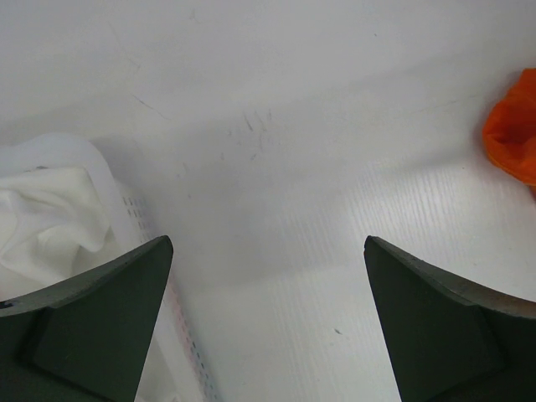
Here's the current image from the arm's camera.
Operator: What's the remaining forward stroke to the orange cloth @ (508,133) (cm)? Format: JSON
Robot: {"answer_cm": 12.7}
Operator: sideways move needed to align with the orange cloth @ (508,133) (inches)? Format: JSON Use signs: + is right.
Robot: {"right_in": 7.6}
